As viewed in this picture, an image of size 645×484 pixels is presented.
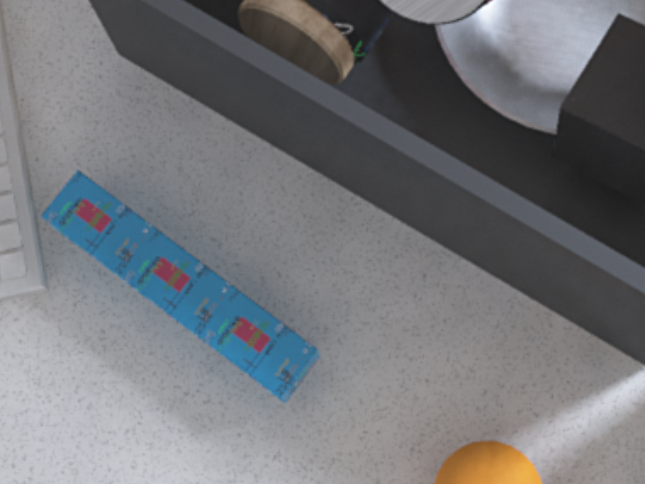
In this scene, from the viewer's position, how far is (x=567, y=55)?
2.894ft

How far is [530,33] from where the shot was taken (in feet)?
2.906

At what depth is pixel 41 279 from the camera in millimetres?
859

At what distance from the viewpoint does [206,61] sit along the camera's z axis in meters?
0.773

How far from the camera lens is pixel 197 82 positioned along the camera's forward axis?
2.744 feet

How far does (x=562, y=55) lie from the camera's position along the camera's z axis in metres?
0.882
